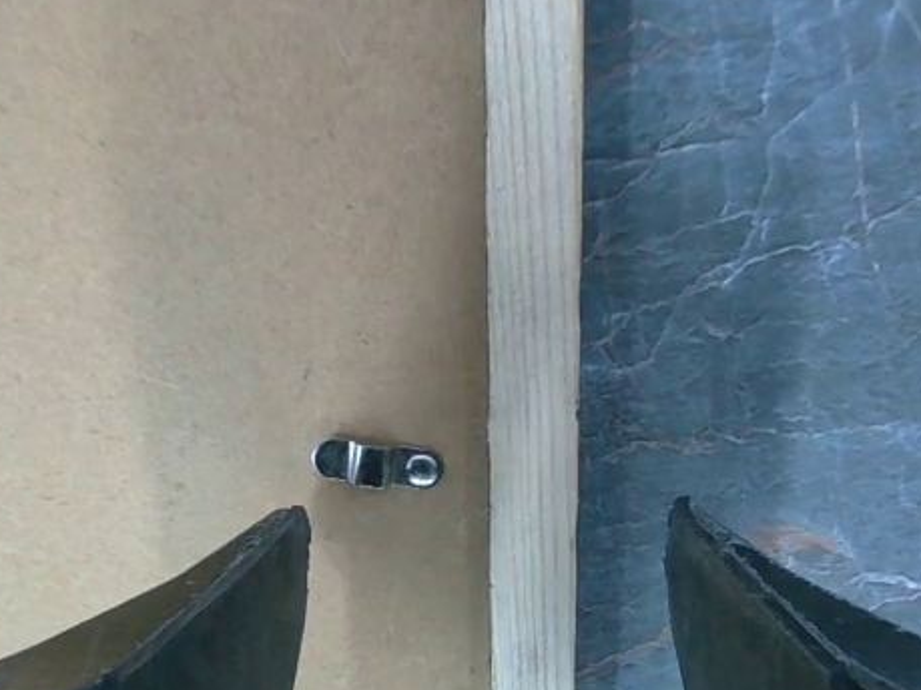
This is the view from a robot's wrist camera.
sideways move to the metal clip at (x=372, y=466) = left by 2.1 centimetres
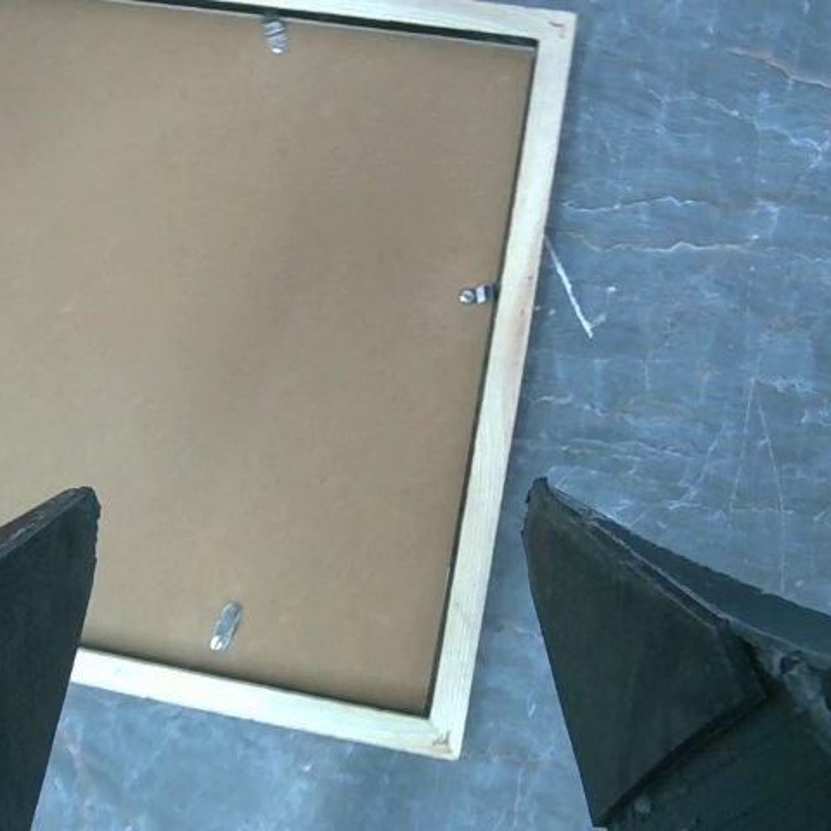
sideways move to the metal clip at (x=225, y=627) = left by 4.1 centimetres
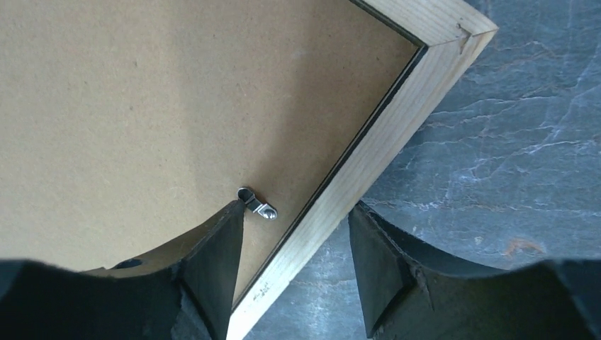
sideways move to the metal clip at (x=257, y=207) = left by 1.9 centimetres
